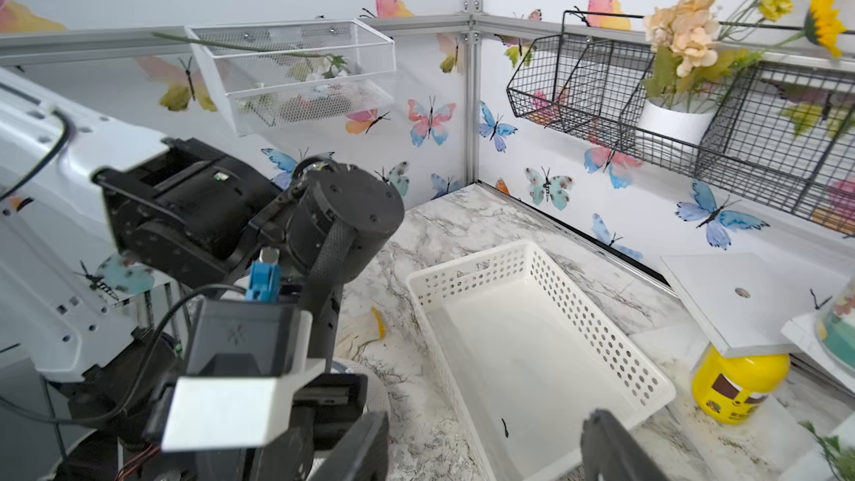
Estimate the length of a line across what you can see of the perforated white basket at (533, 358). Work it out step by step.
True size ≈ 25.3 cm
Opposite edges: (449, 396), (600, 310)
Size in pixels = √((600 - 449)² + (396 - 310)²) = 174 px
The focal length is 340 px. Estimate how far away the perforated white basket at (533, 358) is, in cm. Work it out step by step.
Depth = focal length · true size / size in pixels = 340 · 25.3 / 174 = 49.4 cm
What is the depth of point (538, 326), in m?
0.58
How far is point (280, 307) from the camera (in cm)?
13.0
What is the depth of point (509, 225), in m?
0.83
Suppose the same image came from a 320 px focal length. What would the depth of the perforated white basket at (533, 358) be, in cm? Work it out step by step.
Depth = focal length · true size / size in pixels = 320 · 25.3 / 174 = 46.5 cm
